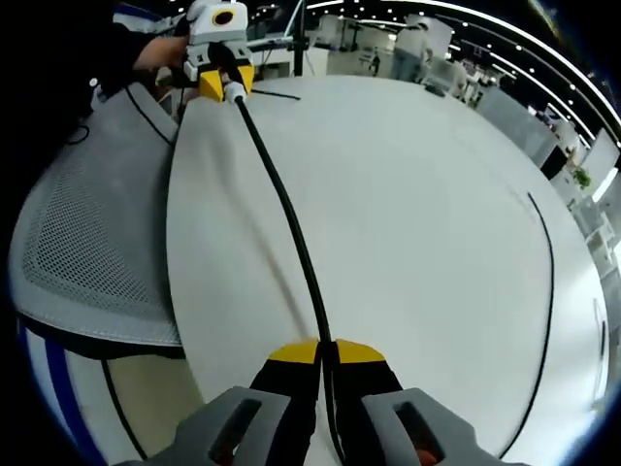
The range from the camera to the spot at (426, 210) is 22.2 centimetres.
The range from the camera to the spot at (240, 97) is 15.2 centimetres.
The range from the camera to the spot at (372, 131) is 31.8 centimetres.
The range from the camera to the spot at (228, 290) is 15.7 centimetres.
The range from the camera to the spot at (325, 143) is 28.0 centimetres.
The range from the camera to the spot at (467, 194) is 25.1 centimetres.
